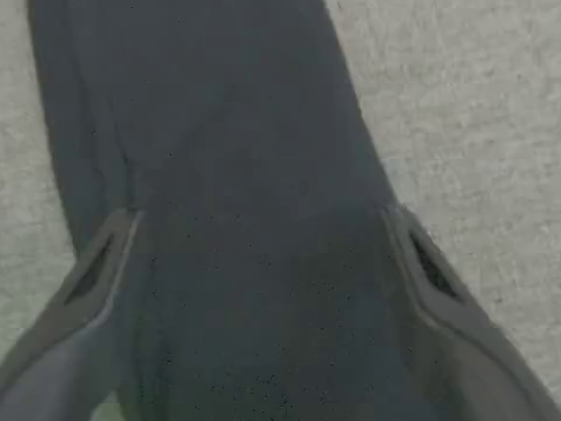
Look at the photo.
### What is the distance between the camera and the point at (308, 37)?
14.3 centimetres

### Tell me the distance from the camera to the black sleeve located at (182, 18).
14.6 centimetres

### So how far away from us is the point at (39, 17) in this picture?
14.4 centimetres

